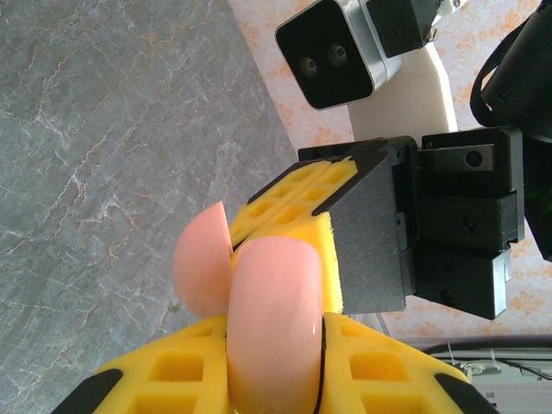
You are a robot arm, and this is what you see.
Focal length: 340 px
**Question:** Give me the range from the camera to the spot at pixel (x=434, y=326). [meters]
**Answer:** 0.746

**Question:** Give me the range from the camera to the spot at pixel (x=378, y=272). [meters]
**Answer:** 0.119

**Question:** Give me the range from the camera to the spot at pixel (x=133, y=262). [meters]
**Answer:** 0.265

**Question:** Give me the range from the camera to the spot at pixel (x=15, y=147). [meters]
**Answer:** 0.210

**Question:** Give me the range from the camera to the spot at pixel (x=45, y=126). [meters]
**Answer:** 0.229

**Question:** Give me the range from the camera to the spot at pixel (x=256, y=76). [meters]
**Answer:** 0.508

